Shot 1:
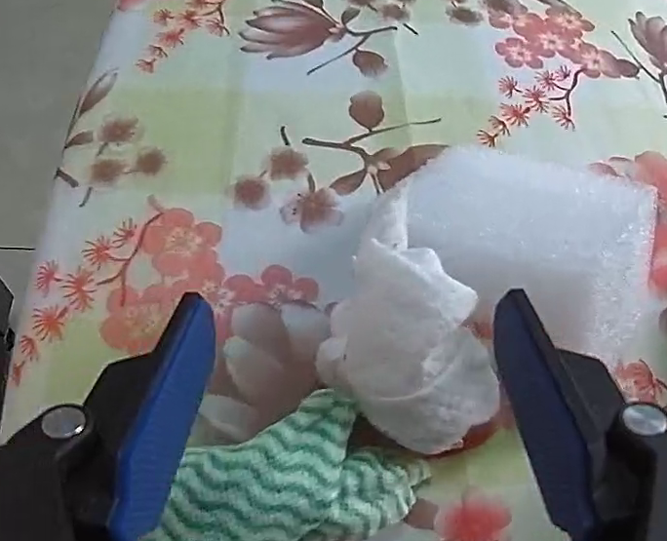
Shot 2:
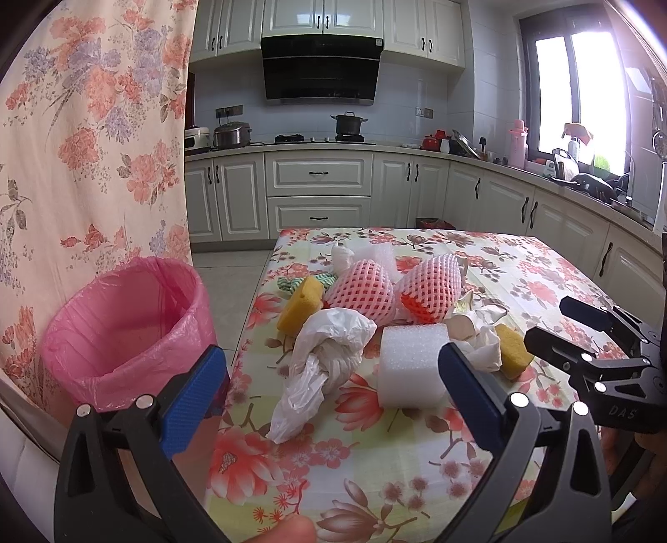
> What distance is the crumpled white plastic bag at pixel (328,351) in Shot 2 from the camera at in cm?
roughly 22.2 cm
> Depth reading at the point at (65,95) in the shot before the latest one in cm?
roughly 106.4 cm
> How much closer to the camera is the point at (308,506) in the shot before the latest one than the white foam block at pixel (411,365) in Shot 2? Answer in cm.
4.1 cm
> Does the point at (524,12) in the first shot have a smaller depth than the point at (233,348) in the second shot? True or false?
true
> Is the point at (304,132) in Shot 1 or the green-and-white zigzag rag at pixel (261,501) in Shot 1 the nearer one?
the green-and-white zigzag rag at pixel (261,501) in Shot 1
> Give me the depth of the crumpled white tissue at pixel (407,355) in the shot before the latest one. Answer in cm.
roughly 15.0 cm
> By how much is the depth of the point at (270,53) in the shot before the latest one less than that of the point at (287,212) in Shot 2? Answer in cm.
150.2 cm
